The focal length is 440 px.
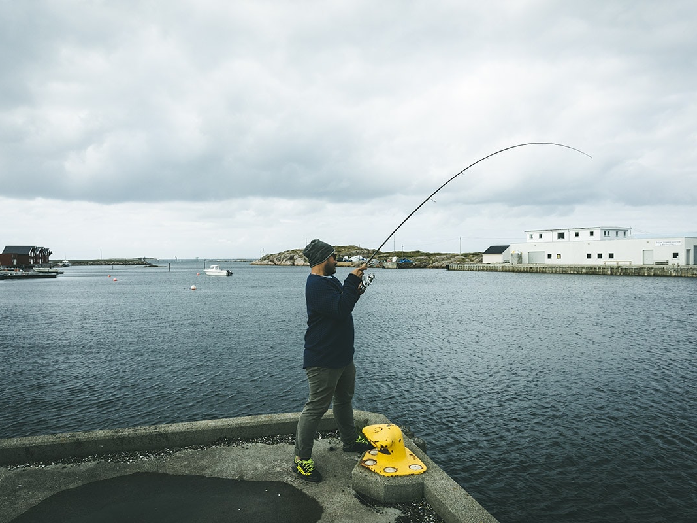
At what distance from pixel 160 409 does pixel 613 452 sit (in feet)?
39.0

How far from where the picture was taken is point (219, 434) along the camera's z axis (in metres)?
6.13

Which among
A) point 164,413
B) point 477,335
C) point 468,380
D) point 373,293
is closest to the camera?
point 164,413

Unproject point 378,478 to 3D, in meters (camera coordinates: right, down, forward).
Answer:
(0.33, 2.36, 4.76)

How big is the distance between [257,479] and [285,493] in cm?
47

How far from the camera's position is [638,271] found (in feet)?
230

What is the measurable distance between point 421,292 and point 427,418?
45675 mm

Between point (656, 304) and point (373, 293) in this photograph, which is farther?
point (373, 293)

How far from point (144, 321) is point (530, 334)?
25.8m

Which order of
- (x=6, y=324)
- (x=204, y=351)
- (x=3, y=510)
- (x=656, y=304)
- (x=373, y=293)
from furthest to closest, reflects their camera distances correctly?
(x=373, y=293) > (x=656, y=304) > (x=6, y=324) > (x=204, y=351) > (x=3, y=510)

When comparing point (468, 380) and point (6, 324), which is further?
point (6, 324)

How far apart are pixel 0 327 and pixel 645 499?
3455 centimetres

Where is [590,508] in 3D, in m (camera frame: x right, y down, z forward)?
(4.28, 4.39, 7.77)

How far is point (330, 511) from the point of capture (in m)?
4.52

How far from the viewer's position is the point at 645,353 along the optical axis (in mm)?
19178

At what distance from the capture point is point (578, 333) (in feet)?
80.9

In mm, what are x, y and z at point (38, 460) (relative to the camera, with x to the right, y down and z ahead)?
(-3886, 2496, 5487)

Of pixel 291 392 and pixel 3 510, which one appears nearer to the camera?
pixel 3 510

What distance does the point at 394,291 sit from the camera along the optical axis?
60876mm

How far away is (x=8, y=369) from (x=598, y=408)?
21576 millimetres

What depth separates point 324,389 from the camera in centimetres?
514

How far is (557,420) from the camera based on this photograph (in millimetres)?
11711

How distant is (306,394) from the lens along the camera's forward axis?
557 inches
